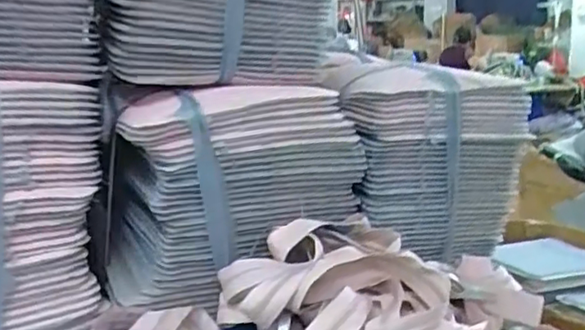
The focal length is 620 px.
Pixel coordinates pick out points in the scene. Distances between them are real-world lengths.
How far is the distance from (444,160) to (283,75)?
11.25 inches

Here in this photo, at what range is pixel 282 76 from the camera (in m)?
0.834

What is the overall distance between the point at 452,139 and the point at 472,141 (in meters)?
0.037

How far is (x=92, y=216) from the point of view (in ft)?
2.414

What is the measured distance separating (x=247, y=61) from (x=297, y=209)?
0.681ft

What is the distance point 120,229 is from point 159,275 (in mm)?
103

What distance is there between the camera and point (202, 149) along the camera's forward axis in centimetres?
74.1

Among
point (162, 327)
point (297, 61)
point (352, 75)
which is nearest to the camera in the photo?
point (162, 327)

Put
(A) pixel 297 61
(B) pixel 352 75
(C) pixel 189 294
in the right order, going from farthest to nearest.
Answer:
(B) pixel 352 75 → (A) pixel 297 61 → (C) pixel 189 294

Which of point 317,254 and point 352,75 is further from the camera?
point 352,75

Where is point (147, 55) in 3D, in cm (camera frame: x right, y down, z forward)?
(-17.7, -13.3, 75.5)

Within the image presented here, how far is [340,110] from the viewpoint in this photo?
2.808 feet

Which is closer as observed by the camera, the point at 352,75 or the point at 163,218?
the point at 163,218

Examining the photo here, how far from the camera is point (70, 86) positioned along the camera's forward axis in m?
0.720

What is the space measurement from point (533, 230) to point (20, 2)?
137.5cm

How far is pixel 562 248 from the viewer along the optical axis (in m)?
1.512

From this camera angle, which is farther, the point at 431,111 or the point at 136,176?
the point at 431,111

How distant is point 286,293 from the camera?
0.701 m

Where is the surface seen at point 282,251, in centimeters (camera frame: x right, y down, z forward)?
(-1.3, 11.0, 78.9)

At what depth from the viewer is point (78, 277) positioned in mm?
742

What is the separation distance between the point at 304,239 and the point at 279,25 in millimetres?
315

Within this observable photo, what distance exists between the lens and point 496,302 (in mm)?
807

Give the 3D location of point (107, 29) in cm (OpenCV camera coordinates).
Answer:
(-21.7, -15.8, 72.9)
